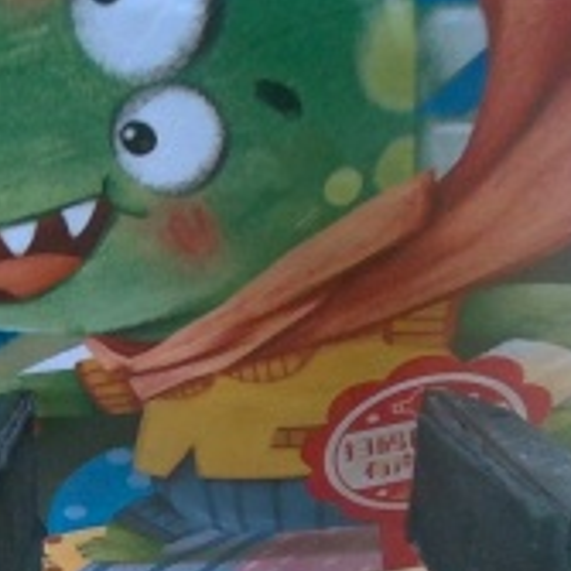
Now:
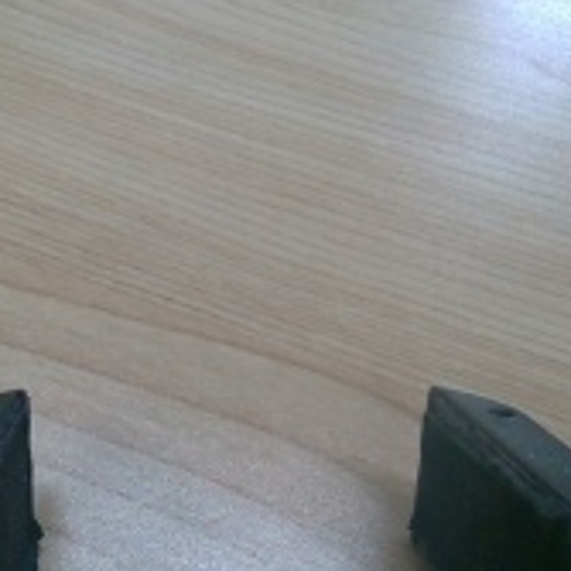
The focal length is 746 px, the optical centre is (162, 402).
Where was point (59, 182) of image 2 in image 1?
hidden
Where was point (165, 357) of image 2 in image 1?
out of view
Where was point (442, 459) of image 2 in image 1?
on the gripper
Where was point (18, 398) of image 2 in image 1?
on the gripper
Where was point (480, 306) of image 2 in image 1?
out of view
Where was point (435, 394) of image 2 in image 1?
on the gripper
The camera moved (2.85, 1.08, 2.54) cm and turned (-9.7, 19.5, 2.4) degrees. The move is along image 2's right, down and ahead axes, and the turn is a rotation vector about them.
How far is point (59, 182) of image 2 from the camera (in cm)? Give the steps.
Same point in image 1: hidden, so can't triangulate
Depth by eye ≈ 14.6 cm
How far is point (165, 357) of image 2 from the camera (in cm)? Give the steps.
Same point in image 1: out of view, so can't triangulate
Depth by eye ≈ 12.5 cm
